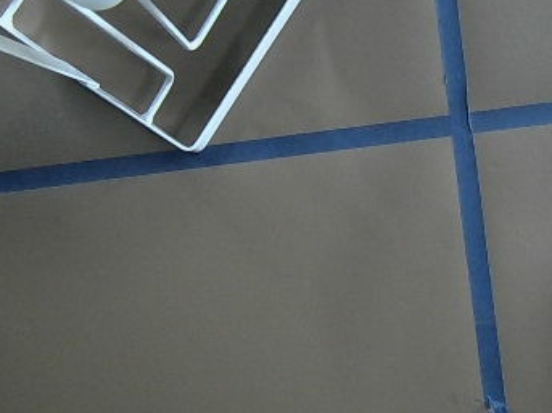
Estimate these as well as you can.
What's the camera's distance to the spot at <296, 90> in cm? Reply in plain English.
Approximately 34.7 cm.
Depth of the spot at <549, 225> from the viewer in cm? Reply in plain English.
That's 33.3 cm.
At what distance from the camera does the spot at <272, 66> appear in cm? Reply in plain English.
Approximately 34.9 cm.
